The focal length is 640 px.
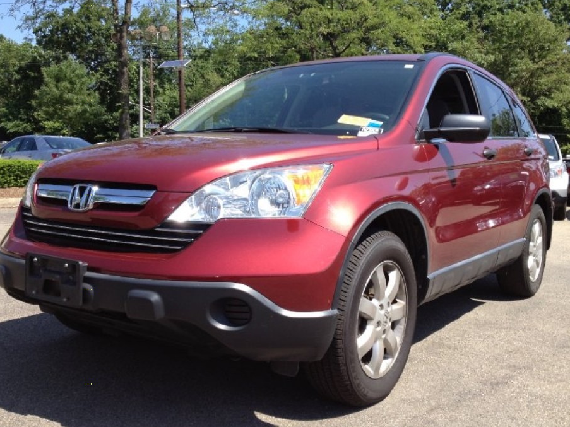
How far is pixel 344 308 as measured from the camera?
9.16 ft

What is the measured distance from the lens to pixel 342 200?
284 cm

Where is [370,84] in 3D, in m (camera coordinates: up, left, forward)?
(0.78, -0.51, 3.88)

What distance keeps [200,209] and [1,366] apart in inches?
68.3

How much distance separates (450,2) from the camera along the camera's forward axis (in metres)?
53.3

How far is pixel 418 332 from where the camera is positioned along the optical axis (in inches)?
175

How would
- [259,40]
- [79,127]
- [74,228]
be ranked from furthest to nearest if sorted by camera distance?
[79,127] → [259,40] → [74,228]

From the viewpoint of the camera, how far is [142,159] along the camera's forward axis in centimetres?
293

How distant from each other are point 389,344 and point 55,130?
51.4 meters

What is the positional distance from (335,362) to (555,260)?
227 inches

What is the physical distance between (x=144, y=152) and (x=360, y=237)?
1.10m

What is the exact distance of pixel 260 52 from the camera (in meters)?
21.6

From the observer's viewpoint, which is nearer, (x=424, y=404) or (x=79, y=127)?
(x=424, y=404)

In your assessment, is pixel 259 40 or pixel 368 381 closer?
pixel 368 381

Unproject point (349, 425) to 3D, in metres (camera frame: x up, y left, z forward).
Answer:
(-0.97, -0.29, 2.93)

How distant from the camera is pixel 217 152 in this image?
2.89m

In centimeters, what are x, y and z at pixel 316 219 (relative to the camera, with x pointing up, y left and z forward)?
(-2, -13, 269)

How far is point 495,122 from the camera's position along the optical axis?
4800 mm

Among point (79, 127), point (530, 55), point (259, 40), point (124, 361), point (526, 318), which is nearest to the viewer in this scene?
point (124, 361)

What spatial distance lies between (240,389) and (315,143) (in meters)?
1.33

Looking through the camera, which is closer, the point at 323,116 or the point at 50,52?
the point at 323,116

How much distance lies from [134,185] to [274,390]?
132cm

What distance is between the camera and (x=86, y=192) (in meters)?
2.90
